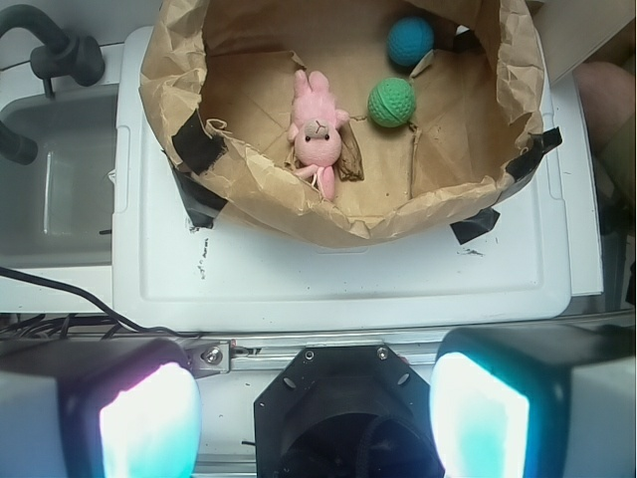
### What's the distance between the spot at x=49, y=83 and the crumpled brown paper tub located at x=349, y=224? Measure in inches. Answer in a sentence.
The Euclidean distance from the spot at x=49, y=83 to the crumpled brown paper tub located at x=349, y=224 measures 14.0in.

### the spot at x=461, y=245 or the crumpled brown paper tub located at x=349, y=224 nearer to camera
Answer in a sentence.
Of the spot at x=461, y=245 and the crumpled brown paper tub located at x=349, y=224, the shallower in depth is the crumpled brown paper tub located at x=349, y=224.

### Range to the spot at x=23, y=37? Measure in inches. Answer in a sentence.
The spot at x=23, y=37 lies at roughly 11.8in from the camera.

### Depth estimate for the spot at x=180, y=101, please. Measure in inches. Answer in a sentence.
The depth of the spot at x=180, y=101 is 7.3in.

